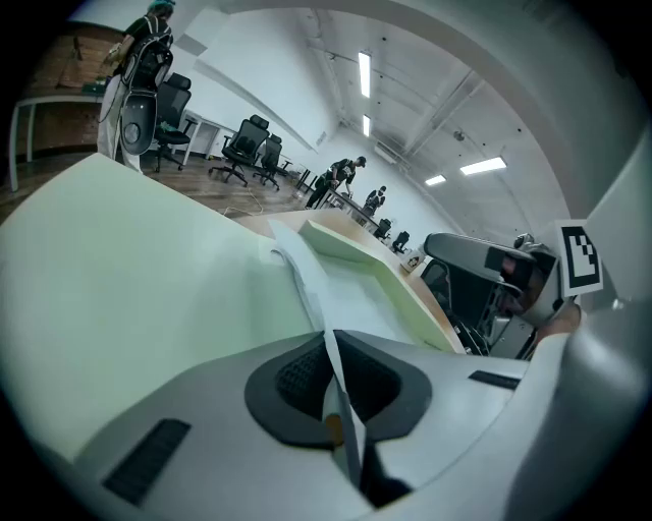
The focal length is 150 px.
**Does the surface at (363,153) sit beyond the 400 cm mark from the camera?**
Yes

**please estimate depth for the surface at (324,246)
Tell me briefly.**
Looks like 26.2 cm.

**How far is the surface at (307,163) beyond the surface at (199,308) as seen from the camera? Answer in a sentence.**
It's 502.7 cm deeper.

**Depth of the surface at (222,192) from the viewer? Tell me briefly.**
169.7 cm, roughly.

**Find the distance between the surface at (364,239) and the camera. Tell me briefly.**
Roughly 74.0 cm.

